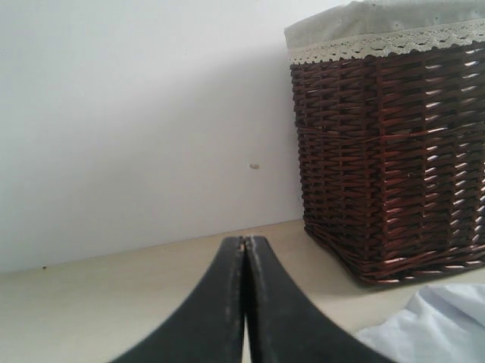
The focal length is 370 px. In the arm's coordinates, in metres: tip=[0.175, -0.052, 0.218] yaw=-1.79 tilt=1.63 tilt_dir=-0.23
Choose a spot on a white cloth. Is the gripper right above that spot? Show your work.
White cloth: at (440, 327)
Spot straight below the gripper: below the picture
Offset right in the picture ~ 0.194 m
Offset up in the picture ~ 0.225 m
Picture right, in the arm's axes = (cos(yaw), sin(yaw)) = (cos(-1.79), sin(-1.79)) = (-0.217, -0.976)
Picture up, in the arm's axes = (-sin(yaw), cos(yaw)) = (0.976, -0.217)
Move = offset right * picture right + offset up * picture up = 0.194 * (-0.217, -0.976) + 0.225 * (0.976, -0.217) = (0.178, -0.238) m
Target = tip + move = (0.175, -0.052) + (0.178, -0.238) = (0.353, -0.290) m
Length of the move = sqrt(0.178**2 + (-0.238)**2) = 0.297 m
Lined up (within 0.02 m)? 0.297 >= 0.02, so no
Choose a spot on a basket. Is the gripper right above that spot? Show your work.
Basket: at (391, 116)
Spot straight below the gripper: below the picture
Offset right in the picture ~ 0.173 m
Offset up in the picture ~ 0.325 m
Picture right, in the arm's axes = (cos(yaw), sin(yaw)) = (cos(-1.79), sin(-1.79)) = (-0.217, -0.976)
Picture up, in the arm's axes = (-sin(yaw), cos(yaw)) = (0.976, -0.217)
Move = offset right * picture right + offset up * picture up = 0.173 * (-0.217, -0.976) + 0.325 * (0.976, -0.217) = (0.280, -0.239) m
Target = tip + move = (0.175, -0.052) + (0.280, -0.239) = (0.455, -0.291) m
Length of the move = sqrt(0.280**2 + (-0.239)**2) = 0.368 m
Lined up (within 0.02 m)? 0.368 >= 0.02, so no
